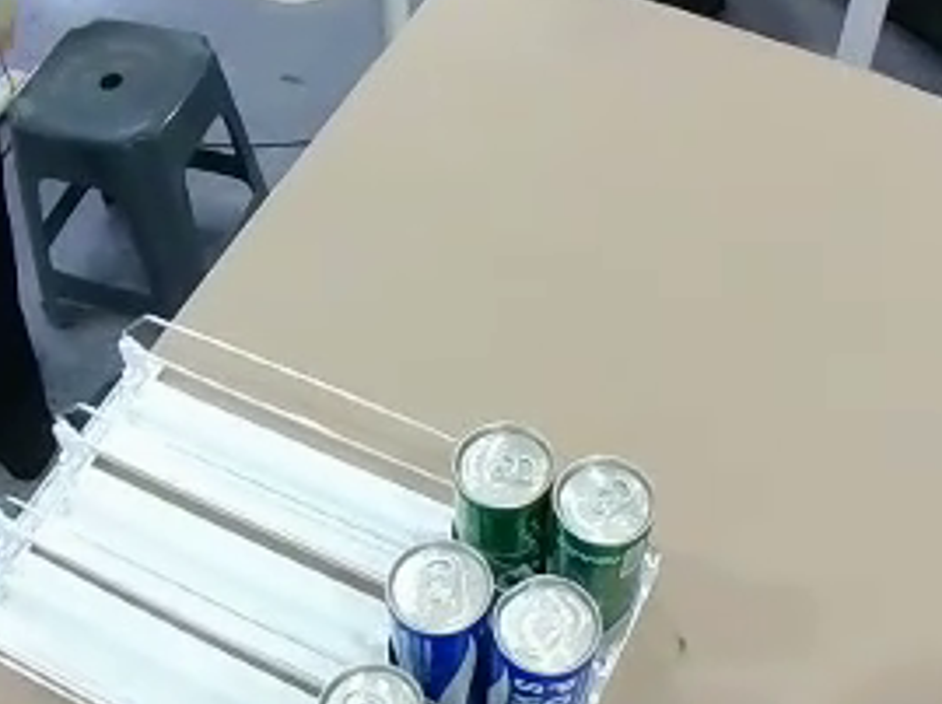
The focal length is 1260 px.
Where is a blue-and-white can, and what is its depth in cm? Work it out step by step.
Pixel: (544, 618)
Edges: (495, 668), (590, 668)
Apparent span = 590 - 495 = 95 px
Actual span: about 4.5 cm
Depth = focal length * actual span / apparent span = 1260 * 4.5 / 95 = 59.7 cm
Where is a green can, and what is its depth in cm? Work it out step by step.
Pixel: (607, 502)
Edges: (558, 542), (646, 542)
Apparent span = 646 - 558 = 88 px
Actual span: about 4.3 cm
Depth = focal length * actual span / apparent span = 1260 * 4.3 / 88 = 61.6 cm
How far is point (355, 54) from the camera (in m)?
2.403
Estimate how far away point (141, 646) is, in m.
0.735
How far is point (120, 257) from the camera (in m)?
2.072
